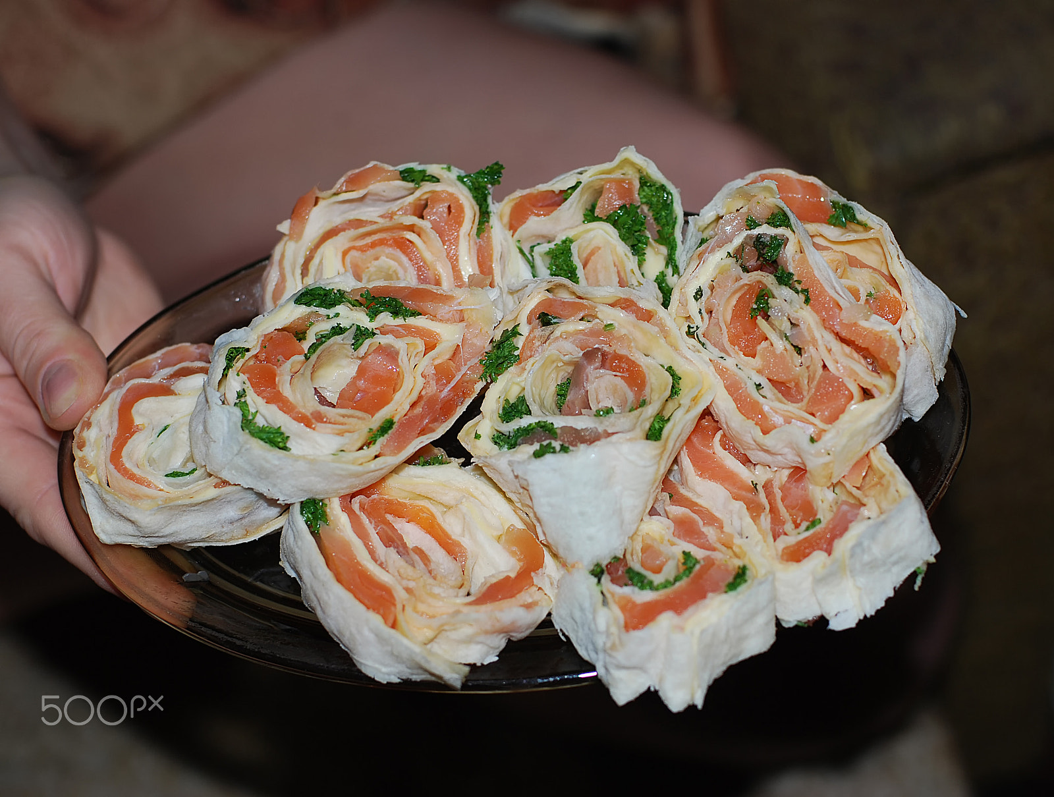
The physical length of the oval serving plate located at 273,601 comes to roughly 216 millimetres.
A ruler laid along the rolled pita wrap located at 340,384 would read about 81 millimetres.
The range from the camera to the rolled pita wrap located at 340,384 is 355 millimetres.
